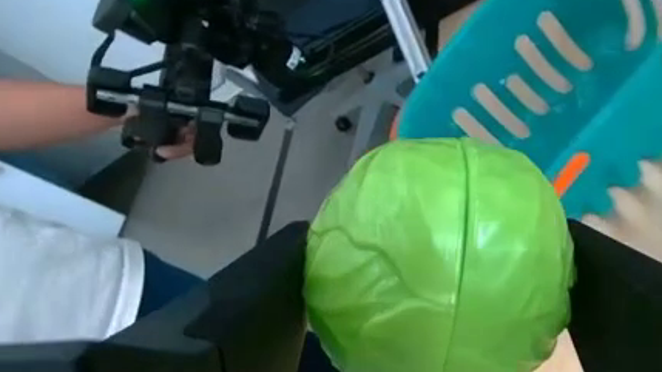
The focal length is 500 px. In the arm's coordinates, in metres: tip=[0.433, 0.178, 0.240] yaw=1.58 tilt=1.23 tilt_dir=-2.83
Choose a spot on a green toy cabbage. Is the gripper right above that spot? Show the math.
Green toy cabbage: pixel (439, 263)
Going straight down, the gripper lands at: (437, 241)
Offset right in the image ≈ 0.012 m
Offset up in the image ≈ -0.018 m
Image right, in the arm's axes = (cos(yaw), sin(yaw)) = (cos(1.58), sin(1.58)) = (-0.009, 1.000)
Image up, in the arm's axes = (-sin(yaw), cos(yaw)) = (-1.000, -0.009)
Move = offset right · image right + offset up · image up = 0.012 · (-0.009, 1.000) + (-0.018) · (-1.000, -0.009) = (0.018, 0.012) m
New position = tip + move = (0.433, 0.178) + (0.018, 0.012) = (0.451, 0.190) m
Length of the move = √(0.018² + 0.012²) = 0.022 m
Lined up (within 0.02 m)? 0.022 ≥ 0.02, so no
